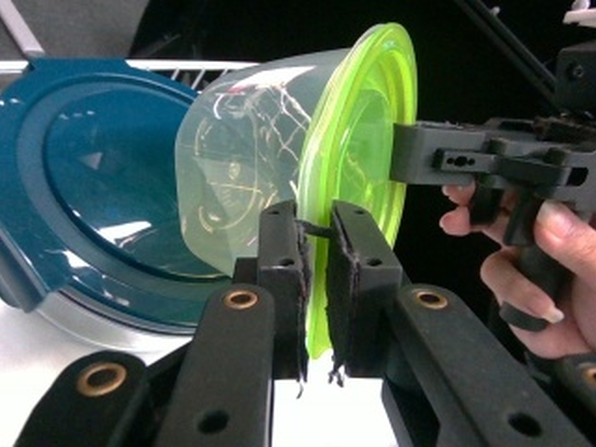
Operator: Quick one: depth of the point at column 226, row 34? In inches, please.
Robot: Roughly 53.6 in
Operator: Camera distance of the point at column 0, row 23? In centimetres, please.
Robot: Roughly 132.6 cm
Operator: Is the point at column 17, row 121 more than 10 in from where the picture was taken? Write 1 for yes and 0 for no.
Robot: 0
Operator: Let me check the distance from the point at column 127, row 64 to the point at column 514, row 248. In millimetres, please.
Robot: Roughly 243 mm
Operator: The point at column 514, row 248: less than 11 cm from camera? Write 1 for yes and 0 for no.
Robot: 0
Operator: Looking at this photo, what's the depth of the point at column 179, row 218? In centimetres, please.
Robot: Roughly 16.9 cm
